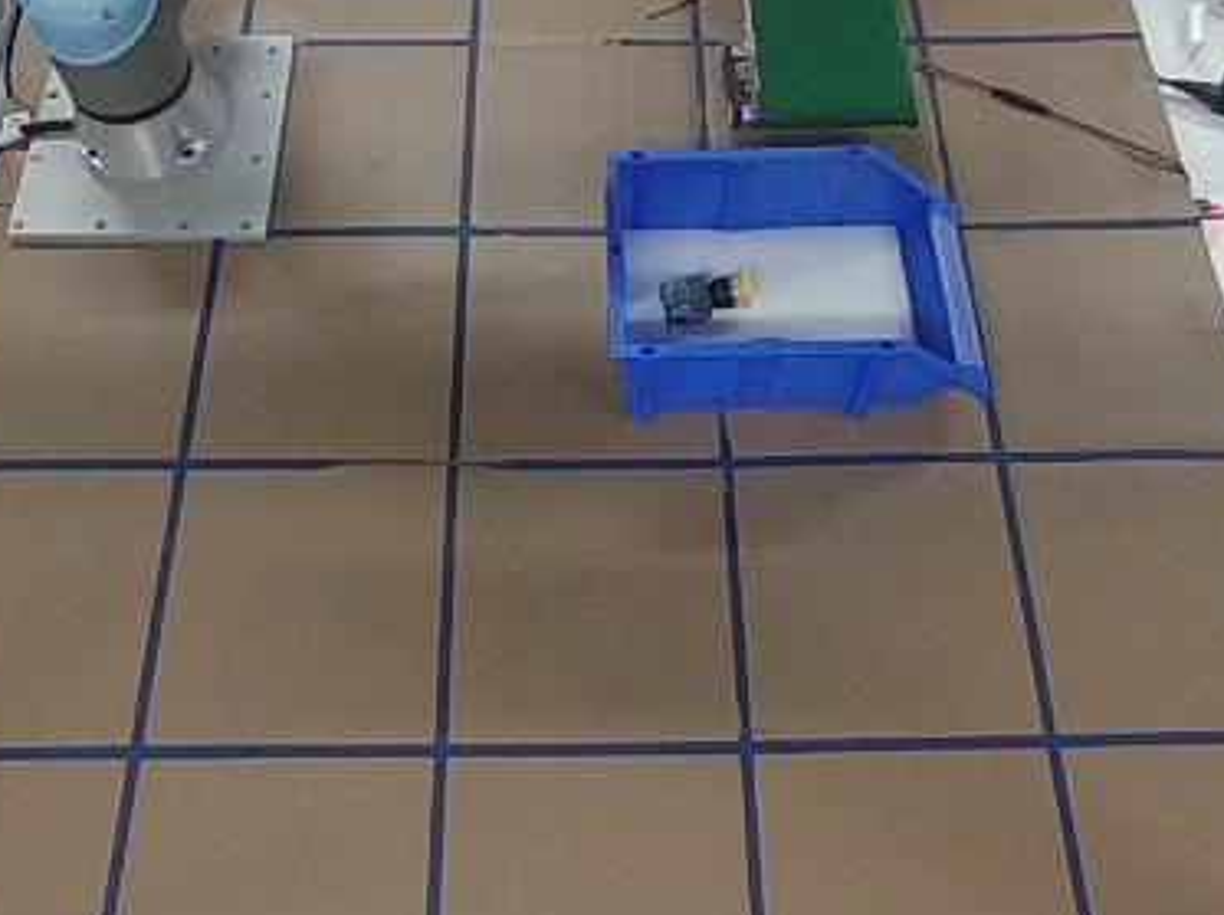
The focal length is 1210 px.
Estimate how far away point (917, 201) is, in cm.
111.5
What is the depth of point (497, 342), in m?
1.12
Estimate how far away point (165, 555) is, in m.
1.03
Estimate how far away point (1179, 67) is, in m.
1.37
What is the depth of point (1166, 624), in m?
0.98
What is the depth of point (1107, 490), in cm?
104.1
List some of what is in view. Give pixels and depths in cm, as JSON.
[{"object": "yellow mushroom push button", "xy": [687, 300], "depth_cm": 107.9}, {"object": "red black wire pair", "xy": [1012, 100], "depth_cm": 125.1}, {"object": "green conveyor belt", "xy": [828, 34], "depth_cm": 121.2}]
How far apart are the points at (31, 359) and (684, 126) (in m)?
0.67
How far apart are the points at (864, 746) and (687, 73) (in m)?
0.68
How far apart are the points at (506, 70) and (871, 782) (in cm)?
76.5
